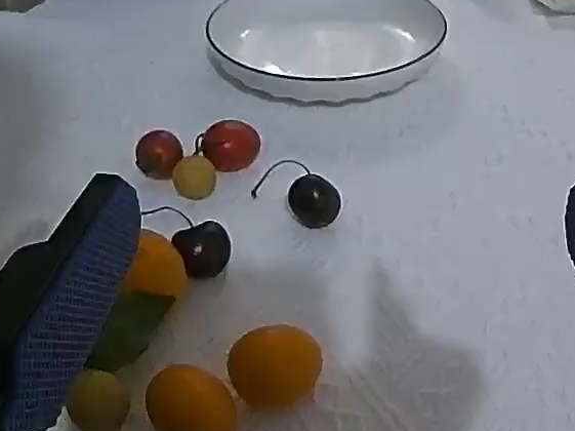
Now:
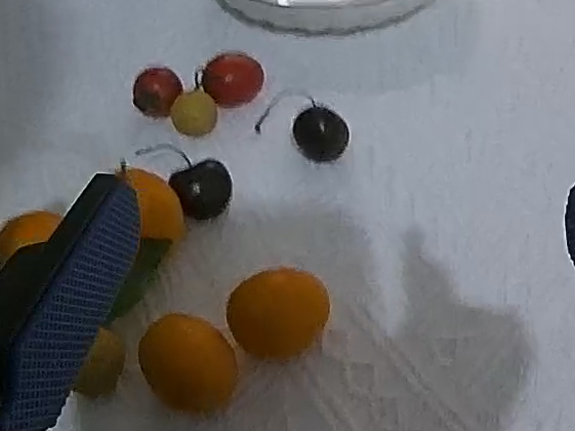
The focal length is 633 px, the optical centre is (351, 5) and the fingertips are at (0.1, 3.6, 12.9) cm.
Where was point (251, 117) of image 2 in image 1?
[248, 182]
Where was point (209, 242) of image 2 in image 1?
[209, 300]
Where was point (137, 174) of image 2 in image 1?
[142, 233]
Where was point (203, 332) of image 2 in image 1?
[205, 382]
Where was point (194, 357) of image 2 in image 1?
[196, 404]
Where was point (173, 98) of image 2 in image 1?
[175, 161]
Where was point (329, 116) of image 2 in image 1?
[322, 184]
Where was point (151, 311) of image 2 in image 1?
[155, 362]
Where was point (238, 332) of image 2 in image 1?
[238, 384]
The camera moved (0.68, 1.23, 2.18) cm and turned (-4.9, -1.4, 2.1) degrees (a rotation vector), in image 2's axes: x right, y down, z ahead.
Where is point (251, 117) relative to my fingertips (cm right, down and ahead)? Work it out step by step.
In image 1: (248, 182)
Lens distortion: too large to triangulate
Depth ~ 32.9 cm
Right of the camera = (x - centre x) * depth / focal length = (251 - 351) * 32.9 / 633 = -5.2 cm
Down from the camera = (y - centre y) * depth / focal length = (117 - 5) * 32.9 / 633 = 5.8 cm
From the fingertips = (right, down, depth) - fingertips = (-5.2, 5.8, 32.9) - (0.1, 3.6, 12.9) = (-5.3, 2.2, 20.0) cm
Between the fingers? no
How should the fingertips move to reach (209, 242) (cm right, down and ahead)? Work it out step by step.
In image 1: (209, 300)
Lens distortion: too large to triangulate
Depth ~ 25.4 cm
Right of the camera ~ -6.1 cm
Down from the camera ~ 10.2 cm
From the fingertips = (right, down, depth) - fingertips = (-6.1, 10.2, 25.4) - (0.1, 3.6, 12.9) = (-6.2, 6.6, 12.5) cm
Between the fingers? no
